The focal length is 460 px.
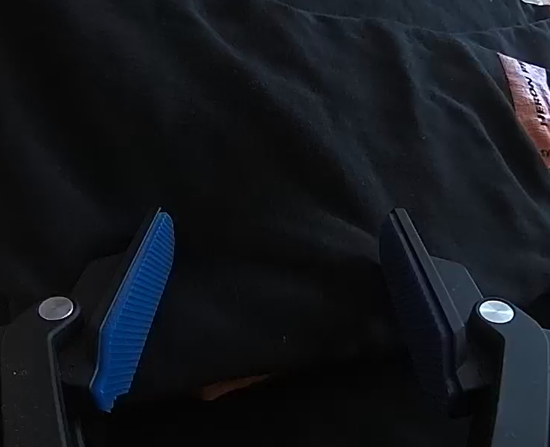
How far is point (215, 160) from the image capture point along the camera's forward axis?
0.12 metres

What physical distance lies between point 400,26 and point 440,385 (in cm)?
17.2

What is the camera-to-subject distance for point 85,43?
0.12 metres

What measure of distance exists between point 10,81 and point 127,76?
0.116ft

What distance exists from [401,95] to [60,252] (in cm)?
13.2

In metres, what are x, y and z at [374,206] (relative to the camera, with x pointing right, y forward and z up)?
(0.030, 0.136, 0.005)

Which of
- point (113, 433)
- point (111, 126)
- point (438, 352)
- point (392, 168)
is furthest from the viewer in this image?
point (392, 168)

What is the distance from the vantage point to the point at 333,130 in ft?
0.48

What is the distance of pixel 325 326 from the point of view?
114mm

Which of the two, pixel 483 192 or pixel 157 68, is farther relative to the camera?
pixel 483 192

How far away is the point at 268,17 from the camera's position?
16.1 cm

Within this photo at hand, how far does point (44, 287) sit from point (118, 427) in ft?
0.12

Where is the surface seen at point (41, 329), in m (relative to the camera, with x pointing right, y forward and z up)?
(-0.039, 0.071, -0.020)

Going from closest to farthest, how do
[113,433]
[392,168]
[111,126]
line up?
[113,433] < [111,126] < [392,168]

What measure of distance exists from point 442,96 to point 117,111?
12.9 cm

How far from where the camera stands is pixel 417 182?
0.499ft

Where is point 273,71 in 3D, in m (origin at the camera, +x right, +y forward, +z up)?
(0.000, 0.149, 0.050)

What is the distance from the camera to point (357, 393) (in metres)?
0.13

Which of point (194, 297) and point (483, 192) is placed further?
point (483, 192)

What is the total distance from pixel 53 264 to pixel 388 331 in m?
0.09

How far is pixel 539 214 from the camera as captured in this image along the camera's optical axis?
0.16 m

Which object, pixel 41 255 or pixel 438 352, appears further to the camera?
pixel 41 255

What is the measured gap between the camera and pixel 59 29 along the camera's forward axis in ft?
0.39
